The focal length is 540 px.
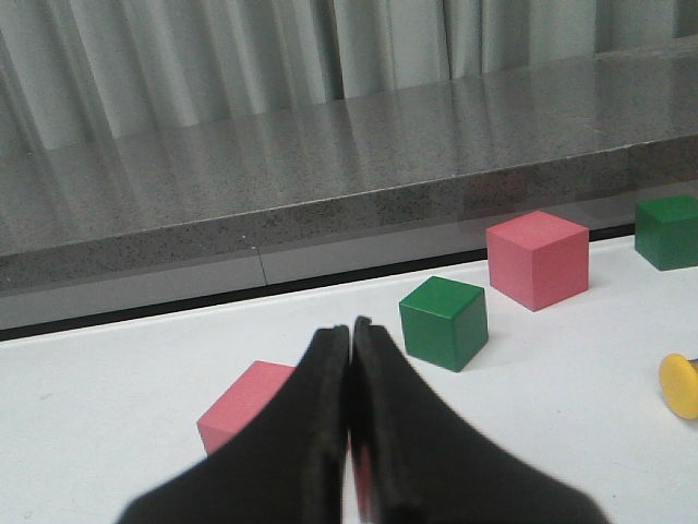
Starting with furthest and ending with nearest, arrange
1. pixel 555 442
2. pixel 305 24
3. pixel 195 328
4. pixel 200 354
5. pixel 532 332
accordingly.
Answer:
pixel 305 24 > pixel 195 328 > pixel 200 354 > pixel 532 332 > pixel 555 442

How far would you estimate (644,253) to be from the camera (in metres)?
0.503

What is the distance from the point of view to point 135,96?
103.8 centimetres

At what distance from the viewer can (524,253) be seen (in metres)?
0.445

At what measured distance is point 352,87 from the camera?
111.4 cm

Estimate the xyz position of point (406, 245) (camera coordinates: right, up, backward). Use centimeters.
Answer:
(5.8, -0.5, -55.2)

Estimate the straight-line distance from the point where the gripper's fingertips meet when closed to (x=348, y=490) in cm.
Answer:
24.7

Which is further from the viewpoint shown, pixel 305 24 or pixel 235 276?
pixel 305 24

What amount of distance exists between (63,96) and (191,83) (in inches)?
9.59

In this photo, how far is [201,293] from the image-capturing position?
0.563 metres

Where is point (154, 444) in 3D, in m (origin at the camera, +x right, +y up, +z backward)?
(-0.140, -0.147, -0.388)

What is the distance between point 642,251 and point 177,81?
839mm

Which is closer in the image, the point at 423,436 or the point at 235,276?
the point at 423,436

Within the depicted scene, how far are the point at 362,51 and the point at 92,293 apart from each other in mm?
762

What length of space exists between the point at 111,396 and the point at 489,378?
0.996 feet

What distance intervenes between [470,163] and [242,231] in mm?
238

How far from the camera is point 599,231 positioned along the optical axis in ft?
1.797

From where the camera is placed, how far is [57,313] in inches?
22.09

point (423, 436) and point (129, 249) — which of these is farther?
point (129, 249)

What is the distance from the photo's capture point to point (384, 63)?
3.713 ft

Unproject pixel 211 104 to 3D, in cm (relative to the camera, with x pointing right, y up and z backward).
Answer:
(-27.2, 26.6, -105.9)

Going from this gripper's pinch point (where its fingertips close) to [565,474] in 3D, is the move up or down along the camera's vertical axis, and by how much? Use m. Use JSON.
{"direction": "down", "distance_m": 0.102}

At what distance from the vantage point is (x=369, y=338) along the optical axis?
104mm

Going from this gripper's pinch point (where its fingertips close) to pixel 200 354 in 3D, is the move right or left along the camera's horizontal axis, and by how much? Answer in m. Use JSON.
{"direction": "left", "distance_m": 0.133}

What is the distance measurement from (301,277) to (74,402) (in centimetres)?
23.0

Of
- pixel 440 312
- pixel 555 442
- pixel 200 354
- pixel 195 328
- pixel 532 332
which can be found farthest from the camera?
pixel 195 328

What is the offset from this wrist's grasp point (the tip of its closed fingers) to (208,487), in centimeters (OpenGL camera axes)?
(-1.5, 0.7, 5.8)
